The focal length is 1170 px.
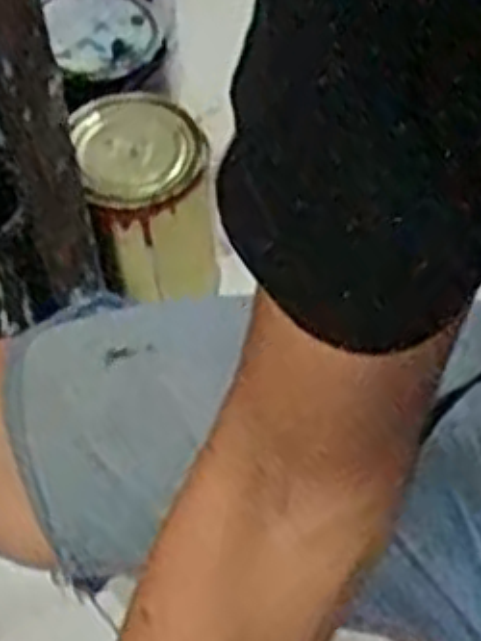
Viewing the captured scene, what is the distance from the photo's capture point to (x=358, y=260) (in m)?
0.42

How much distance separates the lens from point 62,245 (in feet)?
2.60

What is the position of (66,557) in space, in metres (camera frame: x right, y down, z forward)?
(-0.091, 0.123, 0.598)

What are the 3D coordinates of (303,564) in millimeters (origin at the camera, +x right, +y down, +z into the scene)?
(24, 92, 435)

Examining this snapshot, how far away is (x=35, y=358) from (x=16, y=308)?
25.8 cm

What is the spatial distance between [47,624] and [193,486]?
14.33 inches

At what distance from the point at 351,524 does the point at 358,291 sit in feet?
0.29

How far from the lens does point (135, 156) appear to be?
2.762ft

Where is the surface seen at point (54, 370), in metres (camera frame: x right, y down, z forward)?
(-0.095, 0.026, 0.600)

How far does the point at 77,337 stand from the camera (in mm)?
612

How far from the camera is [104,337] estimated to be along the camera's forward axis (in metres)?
0.61

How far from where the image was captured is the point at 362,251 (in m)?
0.42

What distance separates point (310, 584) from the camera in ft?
1.44

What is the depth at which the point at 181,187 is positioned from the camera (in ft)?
2.67

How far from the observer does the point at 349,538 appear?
1.429ft
